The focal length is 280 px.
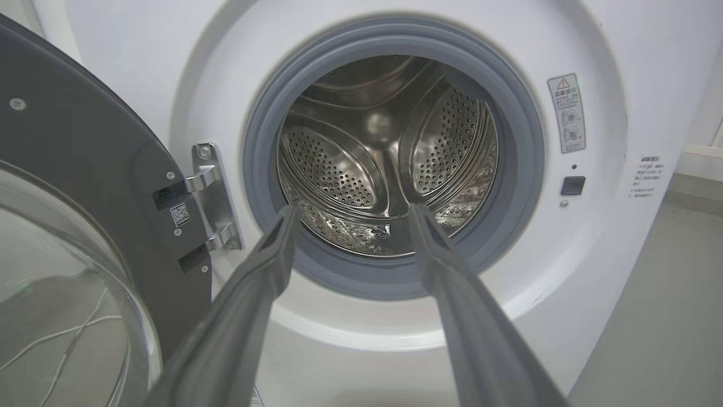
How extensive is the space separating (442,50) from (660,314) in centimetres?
92.4

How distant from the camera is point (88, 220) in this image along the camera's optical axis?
21.0cm

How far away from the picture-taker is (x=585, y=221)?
1.063 feet

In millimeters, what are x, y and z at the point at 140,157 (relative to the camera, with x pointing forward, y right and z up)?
(239, -190, 34)

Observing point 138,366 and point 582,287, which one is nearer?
point 138,366

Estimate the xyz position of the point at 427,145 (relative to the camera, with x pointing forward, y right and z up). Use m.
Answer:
(0.699, 0.171, 0.128)

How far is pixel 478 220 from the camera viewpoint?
39.1 centimetres

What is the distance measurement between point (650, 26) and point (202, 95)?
1.384 feet

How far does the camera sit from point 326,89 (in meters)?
0.622

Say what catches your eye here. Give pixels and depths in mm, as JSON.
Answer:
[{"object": "steel drum", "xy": [384, 158], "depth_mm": 707}]

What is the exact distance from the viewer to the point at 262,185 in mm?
331

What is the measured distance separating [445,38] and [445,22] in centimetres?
1.4

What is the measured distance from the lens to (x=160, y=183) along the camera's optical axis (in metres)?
0.258

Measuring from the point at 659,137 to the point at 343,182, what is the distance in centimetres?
59.5

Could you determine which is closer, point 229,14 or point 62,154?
point 62,154

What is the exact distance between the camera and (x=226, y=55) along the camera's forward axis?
0.272 meters

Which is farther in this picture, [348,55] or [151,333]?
[348,55]

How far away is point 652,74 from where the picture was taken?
0.241 metres
